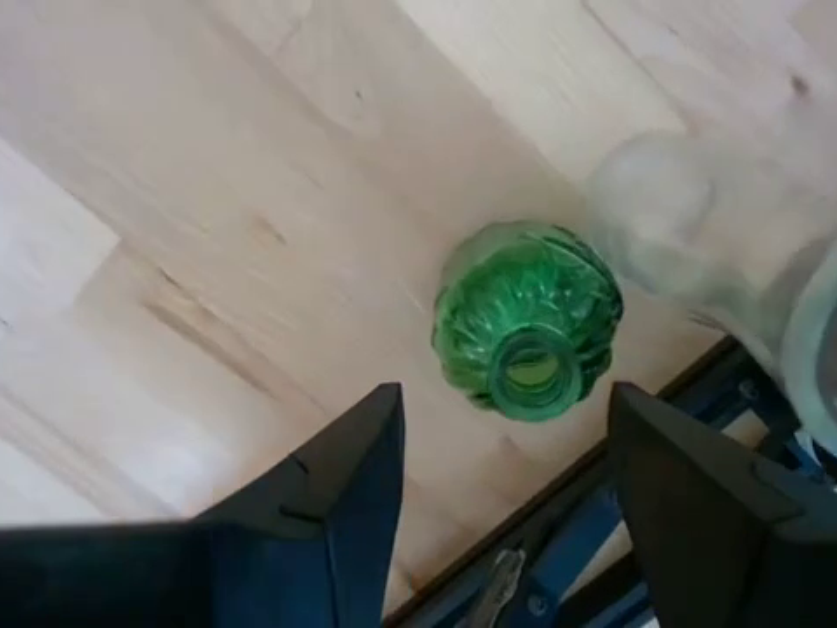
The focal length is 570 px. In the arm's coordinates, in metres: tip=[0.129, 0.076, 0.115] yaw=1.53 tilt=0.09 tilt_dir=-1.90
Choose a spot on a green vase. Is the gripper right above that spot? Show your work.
Green vase: at (527, 341)
Where the gripper would land: (516, 310)
Error right in the image ≈ 0.003 m
Error up in the image ≈ -0.008 m
Image right, in the arm's axes = (cos(yaw), sin(yaw)) = (cos(1.53), sin(1.53)) = (0.041, 0.999)
Image up, in the arm's axes = (-sin(yaw), cos(yaw)) = (-0.999, 0.041)
Move = error right × image right + error up × image up = 0.003 × (0.041, 0.999) + (-0.008) × (-0.999, 0.041) = (0.008, 0.003) m
Goal = tip + move = (0.129, 0.076) + (0.008, 0.003) = (0.137, 0.079) m
Distance to move = √(0.008² + 0.003²) = 0.009 m
Lined up (within 0.02 m)? 0.009 < 0.02, so yes
